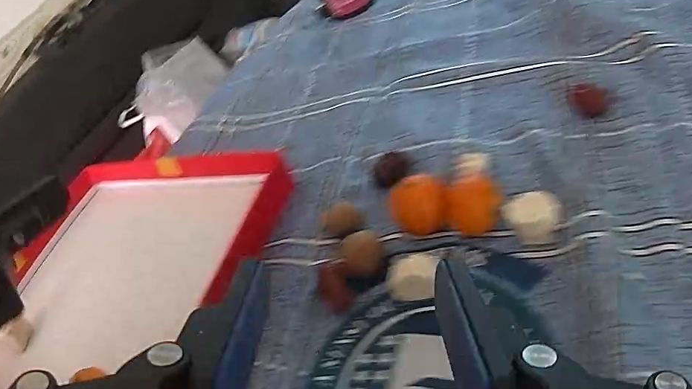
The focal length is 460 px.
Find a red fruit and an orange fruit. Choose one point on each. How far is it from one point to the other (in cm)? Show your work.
Red fruit: pixel (587, 98), depth ≈ 25.3 cm
Orange fruit: pixel (418, 198), depth ≈ 23.5 cm
Offset across the image ≈ 12.4 cm
Depth offset = 25.3 - 23.5 = 1.8 cm
Distance = √(offset across the image² + depth offset²) = √(12.4² + 1.8²) = 12.5 cm
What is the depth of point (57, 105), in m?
0.99
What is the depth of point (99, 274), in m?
0.32
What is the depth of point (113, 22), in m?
1.11
